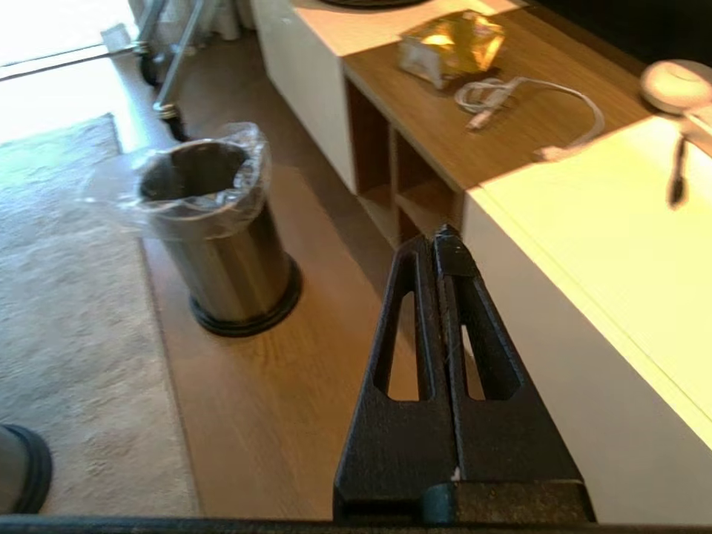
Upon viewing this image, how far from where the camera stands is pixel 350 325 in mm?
932

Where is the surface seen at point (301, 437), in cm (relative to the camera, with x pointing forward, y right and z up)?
(80.0, -9.0, -28.4)

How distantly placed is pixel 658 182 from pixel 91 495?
3.047 feet

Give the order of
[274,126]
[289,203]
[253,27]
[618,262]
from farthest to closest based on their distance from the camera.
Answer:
1. [253,27]
2. [274,126]
3. [289,203]
4. [618,262]

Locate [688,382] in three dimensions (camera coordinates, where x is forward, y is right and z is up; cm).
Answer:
(38.2, 28.3, -9.8)

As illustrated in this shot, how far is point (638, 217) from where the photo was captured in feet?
1.655

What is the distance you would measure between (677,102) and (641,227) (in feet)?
0.747

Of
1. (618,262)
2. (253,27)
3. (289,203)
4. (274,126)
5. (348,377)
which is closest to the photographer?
(618,262)

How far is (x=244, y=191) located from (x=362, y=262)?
36.6 cm

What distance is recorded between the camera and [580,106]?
2.102 ft

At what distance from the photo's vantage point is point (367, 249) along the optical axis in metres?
1.055

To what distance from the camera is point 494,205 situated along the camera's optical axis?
53.5cm

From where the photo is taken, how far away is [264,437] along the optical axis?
0.806 m

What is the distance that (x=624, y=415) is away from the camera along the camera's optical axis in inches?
17.09

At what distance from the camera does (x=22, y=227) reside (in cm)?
120.4

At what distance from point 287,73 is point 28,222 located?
72.5cm

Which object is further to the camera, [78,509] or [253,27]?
[253,27]

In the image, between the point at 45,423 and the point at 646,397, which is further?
the point at 45,423

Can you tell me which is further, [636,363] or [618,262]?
[618,262]

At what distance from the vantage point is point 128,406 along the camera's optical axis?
0.866 meters

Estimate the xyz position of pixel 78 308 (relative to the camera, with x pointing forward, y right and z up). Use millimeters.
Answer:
(1022, -570, -87)

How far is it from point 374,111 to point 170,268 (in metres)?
0.565

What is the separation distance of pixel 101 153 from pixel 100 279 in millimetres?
491
